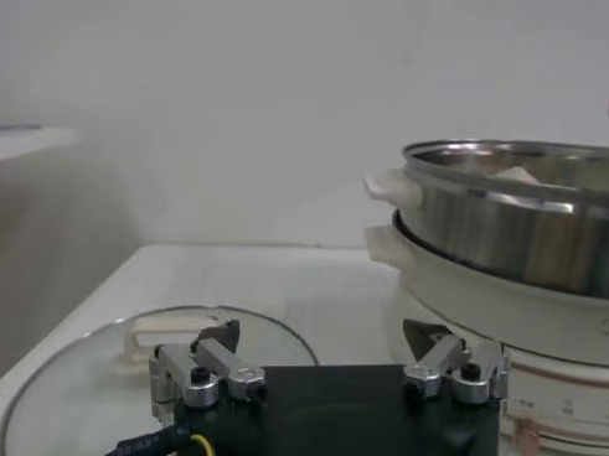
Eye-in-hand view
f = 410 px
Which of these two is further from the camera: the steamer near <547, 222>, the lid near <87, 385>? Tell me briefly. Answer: Farther: the lid
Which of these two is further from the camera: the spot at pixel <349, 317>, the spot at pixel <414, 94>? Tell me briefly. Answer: The spot at pixel <414, 94>, by depth.
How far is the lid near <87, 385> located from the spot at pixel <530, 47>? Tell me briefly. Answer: Estimated: 30.0 in.
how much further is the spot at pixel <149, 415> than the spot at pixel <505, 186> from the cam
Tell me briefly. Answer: 2.8 in, approximately.
